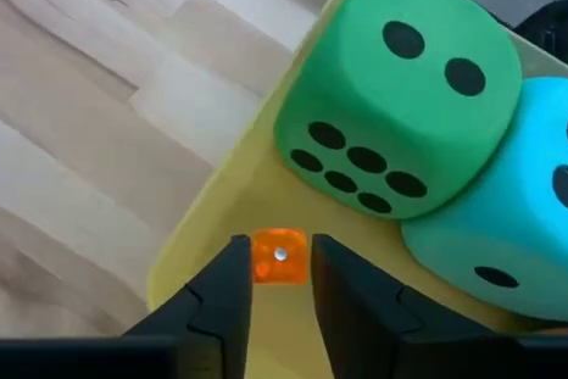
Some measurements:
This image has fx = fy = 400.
Between the bright green die near 395,115 and the orange die near 279,245, which has the larger pixel column number, counting from the image's left edge: the bright green die near 395,115 or the orange die near 279,245?
the bright green die
If you edit the photo so the bright green die near 395,115 and the orange die near 279,245 trade places, would the orange die near 279,245 then be on the right or left of the bright green die near 395,115?
right
